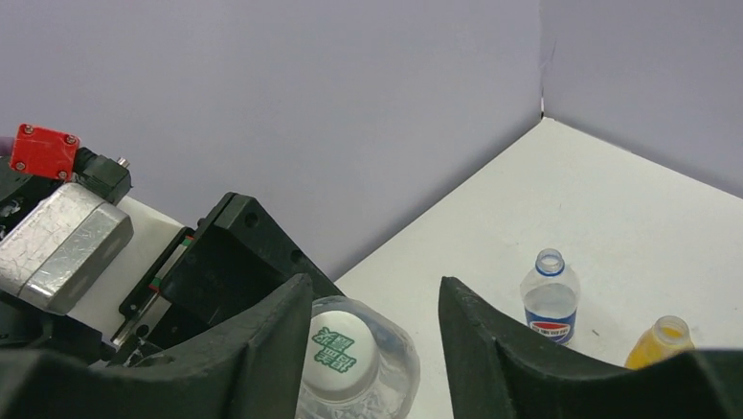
How much left-right adjustment before the fingers are lined up with the white-and-blue label?
A) left 9 in B) right 9 in
Answer: B)
The white cap within 3 in of the fingers' ends?
A) Yes B) No
Answer: A)
Given the gripper's current pointing direction, how far ahead of the fingertips is the white-and-blue label?
A) 14 in B) 30 in C) 6 in
Answer: C)
For alignment with the orange bottle, what lateral step should the arm take?
A) left 11 in B) right 11 in
Answer: B)
